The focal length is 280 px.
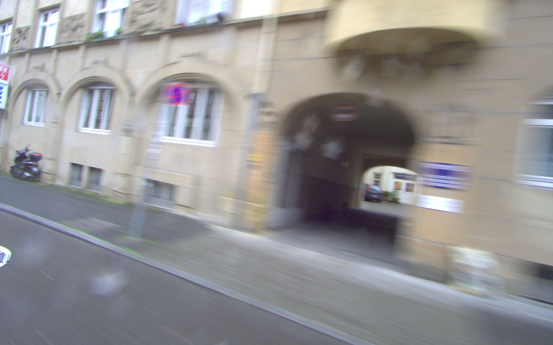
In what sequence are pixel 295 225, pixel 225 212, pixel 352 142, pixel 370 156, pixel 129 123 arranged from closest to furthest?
pixel 225 212
pixel 295 225
pixel 129 123
pixel 352 142
pixel 370 156

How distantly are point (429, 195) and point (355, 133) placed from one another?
757 centimetres

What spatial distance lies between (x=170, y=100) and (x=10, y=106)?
42.1ft

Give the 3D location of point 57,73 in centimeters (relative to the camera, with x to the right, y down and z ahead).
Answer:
(-882, -412, 1138)

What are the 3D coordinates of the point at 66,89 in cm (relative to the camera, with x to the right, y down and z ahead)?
(-794, -330, 1070)

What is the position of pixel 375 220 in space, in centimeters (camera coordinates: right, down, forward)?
(432, 171, 1257)

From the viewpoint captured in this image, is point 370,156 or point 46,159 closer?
point 46,159

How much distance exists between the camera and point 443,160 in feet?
15.9

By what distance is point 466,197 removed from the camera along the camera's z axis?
4781 mm

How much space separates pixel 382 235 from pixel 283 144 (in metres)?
4.37

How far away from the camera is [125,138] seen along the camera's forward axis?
29.0 ft

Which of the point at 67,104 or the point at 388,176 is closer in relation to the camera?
the point at 67,104

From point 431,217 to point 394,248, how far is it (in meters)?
2.35

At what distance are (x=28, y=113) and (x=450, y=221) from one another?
16546 mm

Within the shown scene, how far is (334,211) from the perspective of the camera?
13.6 metres

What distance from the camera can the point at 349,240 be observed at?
716cm

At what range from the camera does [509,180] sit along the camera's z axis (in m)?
4.57

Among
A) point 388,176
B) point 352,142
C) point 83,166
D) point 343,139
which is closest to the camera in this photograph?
point 83,166

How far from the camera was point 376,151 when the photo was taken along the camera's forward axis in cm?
1628

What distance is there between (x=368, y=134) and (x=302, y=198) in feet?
17.2

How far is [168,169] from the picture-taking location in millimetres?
8344

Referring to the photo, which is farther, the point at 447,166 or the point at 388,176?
the point at 388,176

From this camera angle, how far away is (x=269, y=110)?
6629mm
